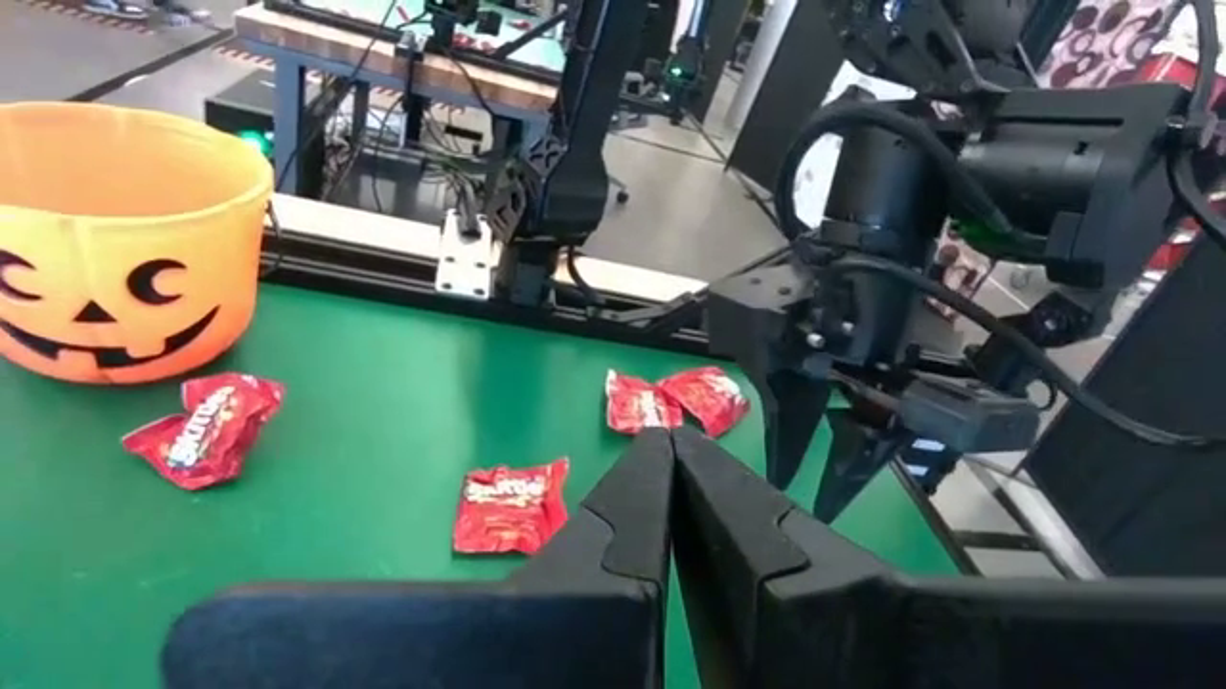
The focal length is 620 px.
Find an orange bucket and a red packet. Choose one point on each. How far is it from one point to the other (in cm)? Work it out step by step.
Orange bucket: at (135, 188), depth ≈ 45.2 cm
Red packet: at (512, 508), depth ≈ 40.2 cm
Gap across the image ≈ 36.3 cm
Depth gap = 45.2 - 40.2 = 5.0 cm
Total distance = √(gap across the image² + depth gap²) = √(36.3² + 5.0²) = 36.6 cm
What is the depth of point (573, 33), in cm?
48.2
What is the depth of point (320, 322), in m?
0.52
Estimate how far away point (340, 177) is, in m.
2.19
